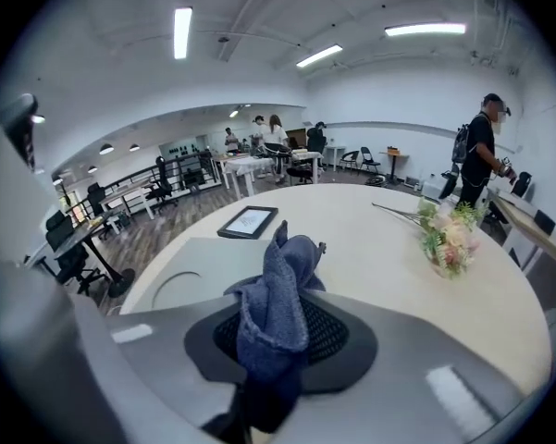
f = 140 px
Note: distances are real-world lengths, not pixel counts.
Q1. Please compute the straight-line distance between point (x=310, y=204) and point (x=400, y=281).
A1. They're about 0.33 m apart.

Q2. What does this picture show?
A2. A gripper holds a dark blue cloth over a pale round table in a large, bright workspace with people in the background.

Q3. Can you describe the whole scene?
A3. A wide fisheye view shows a pale table with flowers and a dark-framed flat item on it, and a blue cloth held in front of the camera. Behind it is a white-walled room with ceiling lights, desks and black chairs. A person in dark clothes with a backpack stands on the right, and several others are gathered around tables farther back.

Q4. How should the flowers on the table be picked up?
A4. Hold them gently by the stems or base so the petals don't get crushed.

